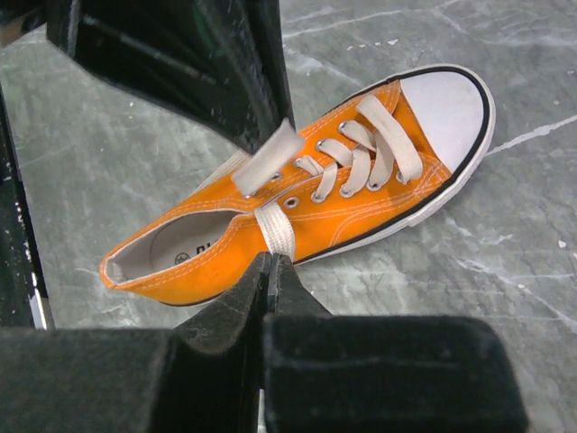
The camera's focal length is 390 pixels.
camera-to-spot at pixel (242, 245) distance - 23.5 cm
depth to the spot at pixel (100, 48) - 13.0 cm
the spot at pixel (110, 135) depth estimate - 32.0 cm
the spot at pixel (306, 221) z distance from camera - 23.5 cm
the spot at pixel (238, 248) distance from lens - 23.5 cm
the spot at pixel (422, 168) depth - 20.8 cm
